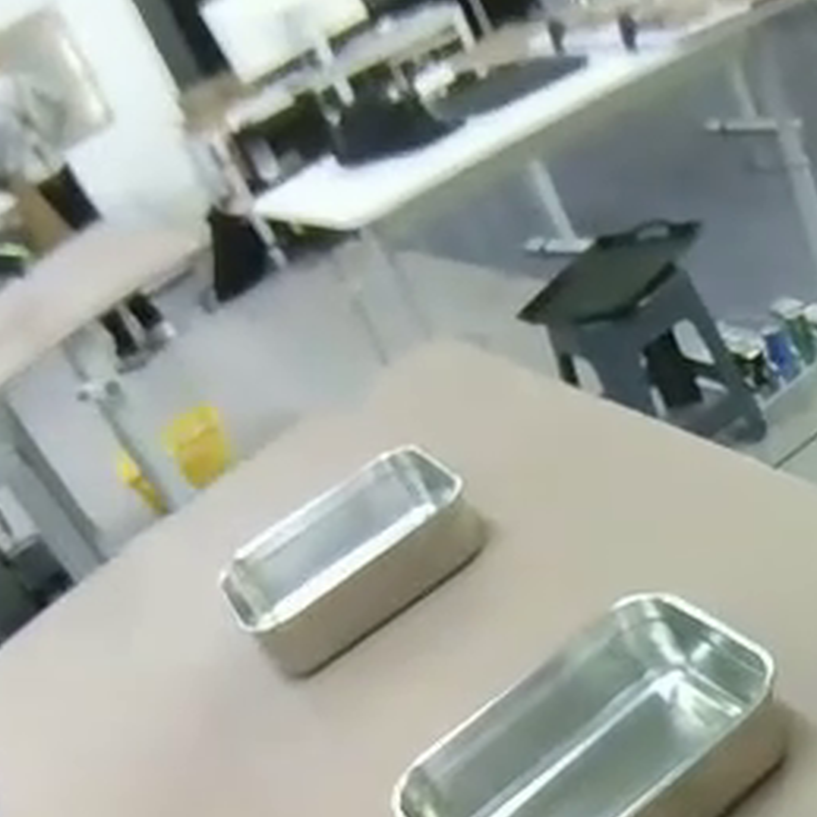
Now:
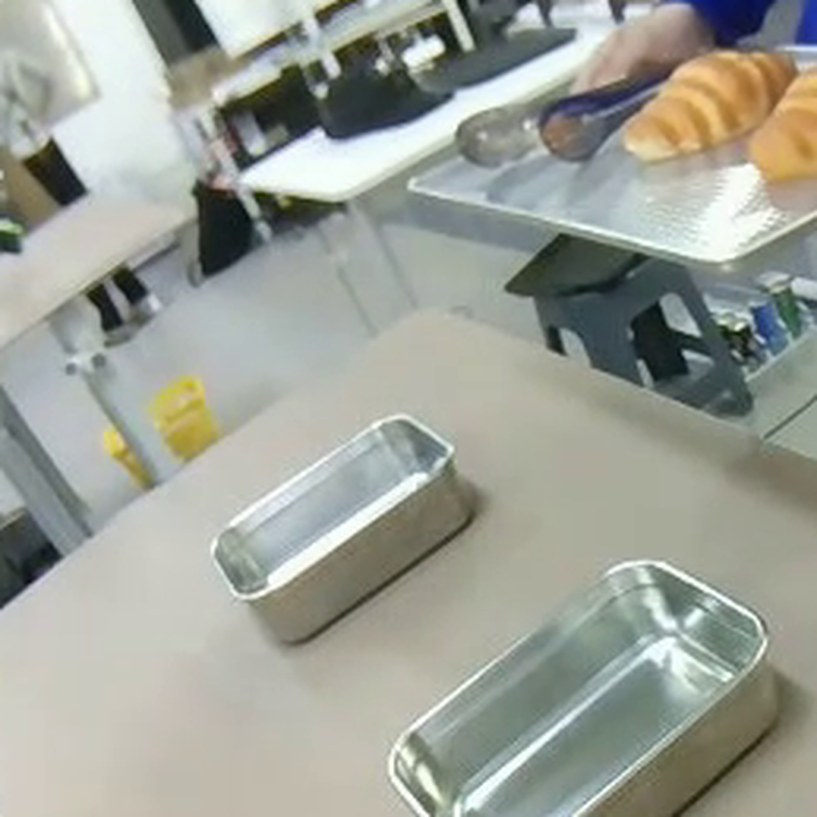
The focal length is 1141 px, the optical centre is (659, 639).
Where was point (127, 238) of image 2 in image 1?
[141, 264]
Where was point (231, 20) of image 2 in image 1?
[244, 46]
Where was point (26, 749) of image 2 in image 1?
[30, 780]
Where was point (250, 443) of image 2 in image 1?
[259, 472]
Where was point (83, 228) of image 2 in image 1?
[95, 254]
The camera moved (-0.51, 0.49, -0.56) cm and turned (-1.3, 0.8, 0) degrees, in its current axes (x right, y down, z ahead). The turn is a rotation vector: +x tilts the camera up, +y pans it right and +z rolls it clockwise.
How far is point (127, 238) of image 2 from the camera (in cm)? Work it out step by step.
In image 1: (141, 264)
Lens distortion: too large to triangulate
Estimated depth ≈ 218.9 cm
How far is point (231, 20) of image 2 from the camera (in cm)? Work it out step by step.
In image 1: (244, 46)
Lens distortion: too large to triangulate
Estimated depth ≈ 344.4 cm
